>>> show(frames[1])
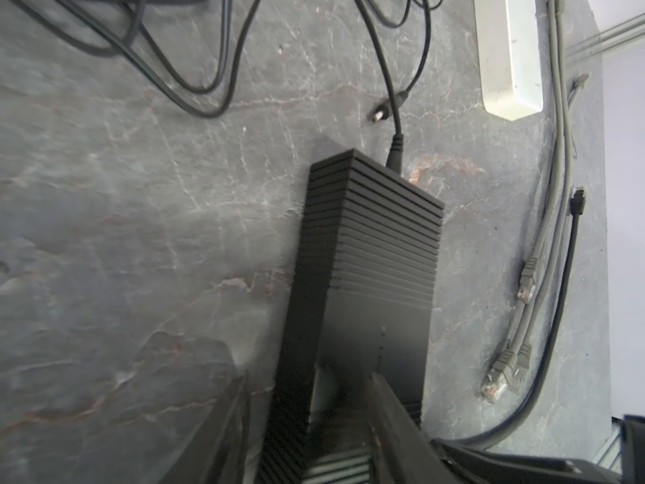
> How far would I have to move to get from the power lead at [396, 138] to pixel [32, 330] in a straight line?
about 6 in
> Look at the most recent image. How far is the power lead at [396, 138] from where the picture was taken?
about 6 in
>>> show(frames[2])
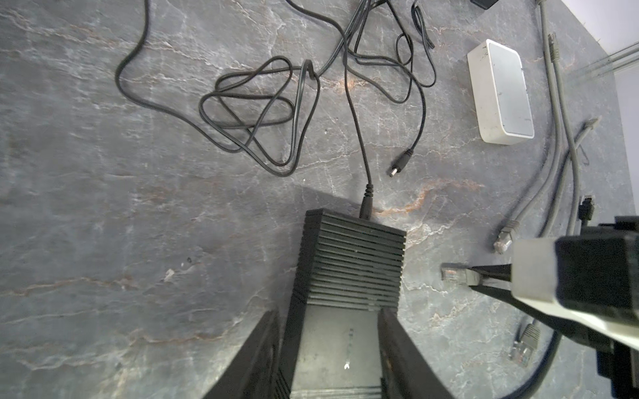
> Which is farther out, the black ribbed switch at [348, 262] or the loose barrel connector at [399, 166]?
the loose barrel connector
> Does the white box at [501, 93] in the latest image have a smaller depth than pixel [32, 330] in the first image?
no
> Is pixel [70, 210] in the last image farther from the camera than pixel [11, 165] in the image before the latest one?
yes
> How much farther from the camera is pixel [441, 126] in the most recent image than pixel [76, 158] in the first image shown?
6 in
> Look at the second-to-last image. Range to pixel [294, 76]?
about 5 in
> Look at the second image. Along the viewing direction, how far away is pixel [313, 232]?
about 5 in
